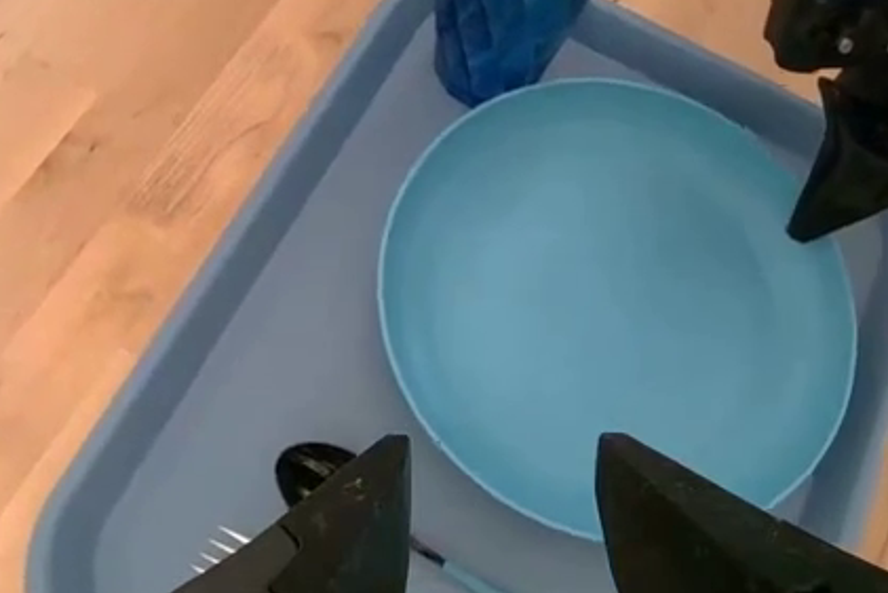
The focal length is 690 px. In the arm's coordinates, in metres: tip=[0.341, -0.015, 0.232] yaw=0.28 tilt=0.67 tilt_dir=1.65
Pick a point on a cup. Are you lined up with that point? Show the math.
Cup: pixel (509, 9)
Spot straight below the gripper: (396, 539)
Error right in the picture ~ 0.039 m
Error up in the picture ~ 0.230 m
Picture right, in the arm's axes = (cos(yaw), sin(yaw)) = (cos(0.28), sin(0.28)) = (0.961, 0.276)
Picture up, in the arm's axes = (-sin(yaw), cos(yaw)) = (-0.276, 0.961)
Move = error right * picture right + error up * picture up = 0.039 * (0.961, 0.276) + 0.230 * (-0.276, 0.961) = (-0.026, 0.232) m
Goal = tip + move = (0.341, -0.015) + (-0.026, 0.232) = (0.315, 0.217) m
Distance to move = sqrt((-0.026)**2 + 0.232**2) = 0.233 m
Lined up (within 0.02 m)? 0.233 >= 0.02, so no
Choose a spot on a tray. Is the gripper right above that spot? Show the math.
Tray: pixel (260, 376)
Spot straight below the gripper: (396, 539)
Error right in the picture ~ -0.069 m
Error up in the picture ~ 0.077 m
Picture right, in the arm's axes = (cos(yaw), sin(yaw)) = (cos(0.28), sin(0.28)) = (0.961, 0.276)
Picture up, in the arm's axes = (-sin(yaw), cos(yaw)) = (-0.276, 0.961)
Move = error right * picture right + error up * picture up = -0.069 * (0.961, 0.276) + 0.077 * (-0.276, 0.961) = (-0.088, 0.055) m
Goal = tip + move = (0.341, -0.015) + (-0.088, 0.055) = (0.253, 0.040) m
Distance to move = sqrt((-0.088)**2 + 0.055**2) = 0.104 m
Lined up (within 0.02 m)? 0.104 >= 0.02, so no
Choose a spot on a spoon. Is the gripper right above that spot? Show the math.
Spoon: pixel (311, 461)
Spot straight below the gripper: (396, 539)
Error right in the picture ~ -0.041 m
Error up in the picture ~ 0.032 m
Picture right, in the arm's axes = (cos(yaw), sin(yaw)) = (cos(0.28), sin(0.28)) = (0.961, 0.276)
Picture up, in the arm's axes = (-sin(yaw), cos(yaw)) = (-0.276, 0.961)
Move = error right * picture right + error up * picture up = -0.041 * (0.961, 0.276) + 0.032 * (-0.276, 0.961) = (-0.048, 0.019) m
Goal = tip + move = (0.341, -0.015) + (-0.048, 0.019) = (0.293, 0.004) m
Distance to move = sqrt((-0.048)**2 + 0.019**2) = 0.052 m
Lined up (within 0.02 m)? 0.052 >= 0.02, so no
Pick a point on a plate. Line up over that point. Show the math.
Plate: pixel (612, 304)
Spot straight below the gripper: (396, 539)
Error right in the picture ~ 0.113 m
Error up in the picture ~ 0.122 m
Picture right, in the arm's axes = (cos(yaw), sin(yaw)) = (cos(0.28), sin(0.28)) = (0.961, 0.276)
Picture up, in the arm's axes = (-sin(yaw), cos(yaw)) = (-0.276, 0.961)
Move = error right * picture right + error up * picture up = 0.113 * (0.961, 0.276) + 0.122 * (-0.276, 0.961) = (0.075, 0.148) m
Goal = tip + move = (0.341, -0.015) + (0.075, 0.148) = (0.416, 0.133) m
Distance to move = sqrt(0.075**2 + 0.148**2) = 0.166 m
Lined up already (within 0.02 m)? 0.166 >= 0.02, so no
